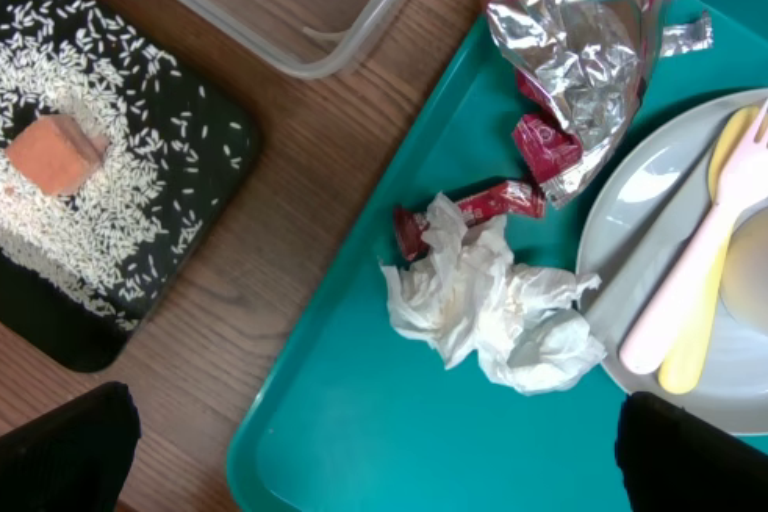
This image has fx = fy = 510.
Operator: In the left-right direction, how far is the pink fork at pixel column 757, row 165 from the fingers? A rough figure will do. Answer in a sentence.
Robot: Lining my fingers up with the pink fork at pixel column 757, row 165 takes a sideways move of 0.19 m to the right.
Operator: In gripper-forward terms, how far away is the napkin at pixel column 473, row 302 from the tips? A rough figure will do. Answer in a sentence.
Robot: The napkin at pixel column 473, row 302 lies ahead of the gripper tips, along the gripper axis, by 0.14 m.
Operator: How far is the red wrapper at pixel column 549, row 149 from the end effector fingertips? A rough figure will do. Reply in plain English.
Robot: Straight-line range from the fingertips to the red wrapper at pixel column 549, row 149: 0.19 m.
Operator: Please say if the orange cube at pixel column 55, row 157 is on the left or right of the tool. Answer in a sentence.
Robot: For alignment with the orange cube at pixel column 55, row 157, the direction of travel is left.
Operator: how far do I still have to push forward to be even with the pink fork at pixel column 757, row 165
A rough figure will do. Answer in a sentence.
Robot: Ignoring sideways offset, the pink fork at pixel column 757, row 165 is ahead of the fingertips along the gripper's pointing direction by 0.17 m.
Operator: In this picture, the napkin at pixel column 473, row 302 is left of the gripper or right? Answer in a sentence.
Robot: To reach the napkin at pixel column 473, row 302, the hand has to go right.
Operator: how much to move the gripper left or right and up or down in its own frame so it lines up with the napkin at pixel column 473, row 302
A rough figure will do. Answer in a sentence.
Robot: Aligning the claw with the napkin at pixel column 473, row 302 in the gripper's frame takes 0.05 m to the right and 0.07 m down.
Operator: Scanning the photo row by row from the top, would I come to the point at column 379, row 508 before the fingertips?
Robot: No.
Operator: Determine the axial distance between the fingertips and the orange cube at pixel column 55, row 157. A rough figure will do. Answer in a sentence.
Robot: The fingertips would come level with the orange cube at pixel column 55, row 157 after a forward move of 0.20 m.
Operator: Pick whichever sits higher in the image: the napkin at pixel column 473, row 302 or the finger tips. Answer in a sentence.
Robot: The napkin at pixel column 473, row 302 is higher in the image.
